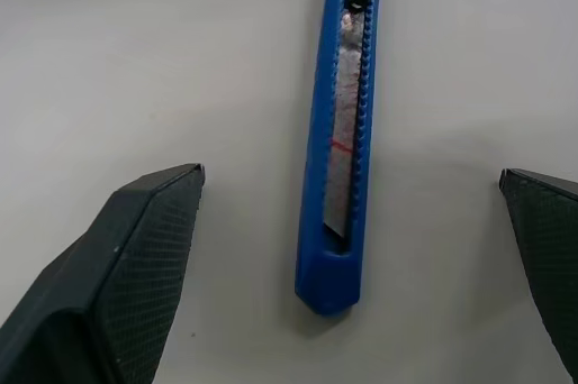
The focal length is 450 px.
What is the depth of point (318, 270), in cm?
8.8
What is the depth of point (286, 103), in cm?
10.9
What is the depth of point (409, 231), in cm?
9.9
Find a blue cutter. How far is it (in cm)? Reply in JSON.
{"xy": [327, 282], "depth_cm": 8.8}
